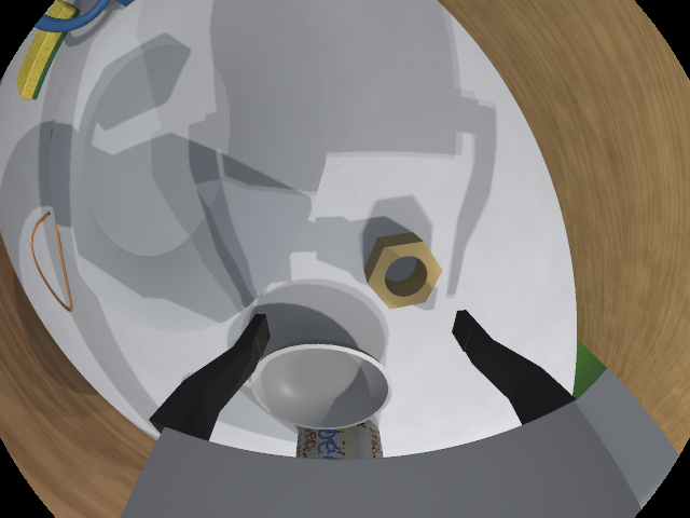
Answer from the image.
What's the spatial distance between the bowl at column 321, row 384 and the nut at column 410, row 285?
9 cm
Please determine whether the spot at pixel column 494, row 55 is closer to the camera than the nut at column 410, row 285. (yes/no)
no
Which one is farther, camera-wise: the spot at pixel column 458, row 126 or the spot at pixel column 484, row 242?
the spot at pixel column 484, row 242
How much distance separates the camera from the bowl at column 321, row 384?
15 cm
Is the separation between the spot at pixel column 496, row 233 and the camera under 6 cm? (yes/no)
no
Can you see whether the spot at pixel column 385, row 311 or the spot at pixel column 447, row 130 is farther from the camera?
the spot at pixel column 385, row 311
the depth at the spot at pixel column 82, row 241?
10 cm
